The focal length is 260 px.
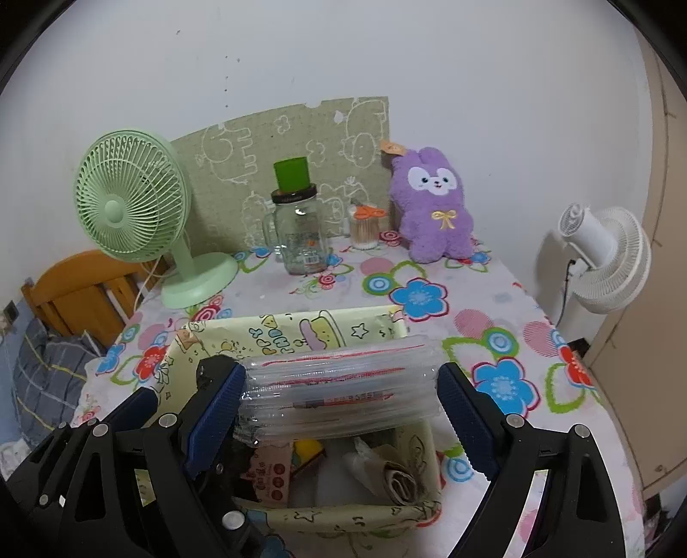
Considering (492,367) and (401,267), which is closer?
(492,367)

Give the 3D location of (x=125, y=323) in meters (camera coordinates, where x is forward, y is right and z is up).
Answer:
(0.658, -0.716, -0.098)

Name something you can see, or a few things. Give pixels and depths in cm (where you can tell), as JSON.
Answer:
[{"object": "pale yellow cartoon-print fabric basket", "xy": [301, 332], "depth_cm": 20.9}, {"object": "clear inflated plastic packet", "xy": [339, 380]}]

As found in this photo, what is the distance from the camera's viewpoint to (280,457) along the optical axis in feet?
0.556

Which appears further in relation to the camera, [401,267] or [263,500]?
[401,267]

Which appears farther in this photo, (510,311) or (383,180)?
(383,180)

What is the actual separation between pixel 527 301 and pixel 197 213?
639 millimetres

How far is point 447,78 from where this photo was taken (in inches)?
13.99

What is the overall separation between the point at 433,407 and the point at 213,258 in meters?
0.502

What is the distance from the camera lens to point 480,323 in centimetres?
29.9

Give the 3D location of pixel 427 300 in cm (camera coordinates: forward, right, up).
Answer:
(34.9, 11.8, -0.9)

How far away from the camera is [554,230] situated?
0.553 meters

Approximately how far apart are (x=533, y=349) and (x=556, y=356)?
0.035m

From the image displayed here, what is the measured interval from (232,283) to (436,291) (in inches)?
13.53

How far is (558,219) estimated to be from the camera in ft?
1.746

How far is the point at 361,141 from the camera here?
439 mm

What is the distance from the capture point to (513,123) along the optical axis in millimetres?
399

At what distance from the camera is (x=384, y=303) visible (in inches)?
13.98
